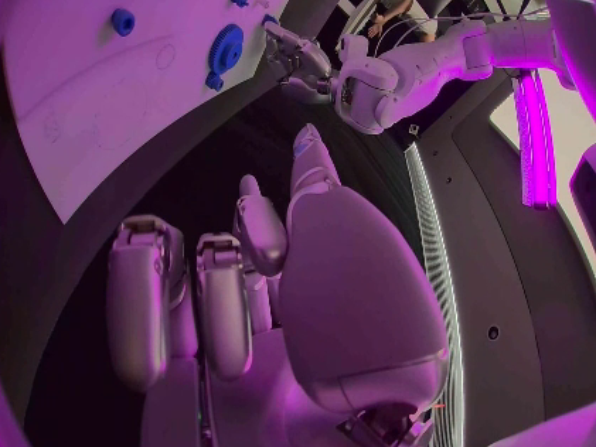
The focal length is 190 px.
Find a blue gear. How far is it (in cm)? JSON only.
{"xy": [225, 51], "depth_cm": 20.5}
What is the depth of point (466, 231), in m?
1.289
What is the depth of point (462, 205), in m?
1.419
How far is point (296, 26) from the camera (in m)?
0.399
